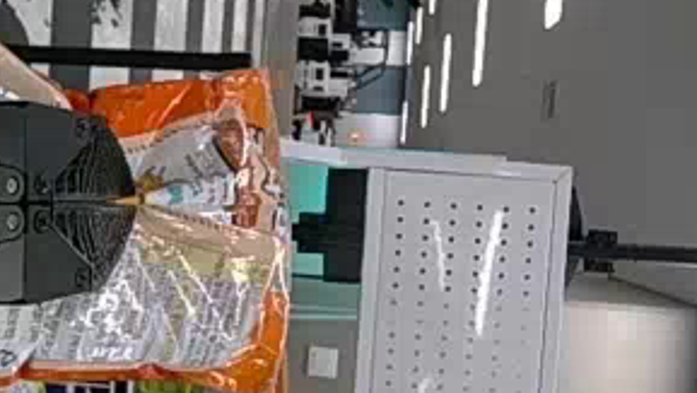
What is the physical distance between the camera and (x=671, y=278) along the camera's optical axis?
95.82 inches

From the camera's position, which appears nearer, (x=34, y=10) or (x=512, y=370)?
(x=512, y=370)

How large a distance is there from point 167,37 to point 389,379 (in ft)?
10.60

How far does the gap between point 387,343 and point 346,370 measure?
1780 millimetres

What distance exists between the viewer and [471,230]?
51.4 centimetres

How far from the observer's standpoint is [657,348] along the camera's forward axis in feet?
7.17

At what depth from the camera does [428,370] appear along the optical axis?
0.51 m

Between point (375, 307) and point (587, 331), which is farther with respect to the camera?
point (587, 331)

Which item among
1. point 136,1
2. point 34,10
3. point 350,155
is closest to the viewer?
point 350,155

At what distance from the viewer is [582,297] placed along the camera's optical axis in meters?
2.31

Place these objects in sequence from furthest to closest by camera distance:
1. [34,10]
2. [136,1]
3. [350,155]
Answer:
[136,1] → [34,10] → [350,155]

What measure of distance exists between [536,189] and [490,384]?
194 mm

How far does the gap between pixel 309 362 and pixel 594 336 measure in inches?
45.96

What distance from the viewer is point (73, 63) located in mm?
1656

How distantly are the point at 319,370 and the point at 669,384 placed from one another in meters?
1.41

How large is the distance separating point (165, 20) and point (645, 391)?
3.20 metres

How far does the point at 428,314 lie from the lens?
51.3cm

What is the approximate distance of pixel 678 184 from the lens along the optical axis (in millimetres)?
2486

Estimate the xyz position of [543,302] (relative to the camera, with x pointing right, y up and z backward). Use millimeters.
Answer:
(188, -104, -521)

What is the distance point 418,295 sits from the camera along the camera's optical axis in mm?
513

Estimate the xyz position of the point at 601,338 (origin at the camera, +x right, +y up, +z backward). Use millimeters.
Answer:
(1021, -580, -2185)

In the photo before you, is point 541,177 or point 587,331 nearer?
point 541,177

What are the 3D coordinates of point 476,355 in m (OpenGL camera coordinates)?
(0.122, -0.154, -0.513)
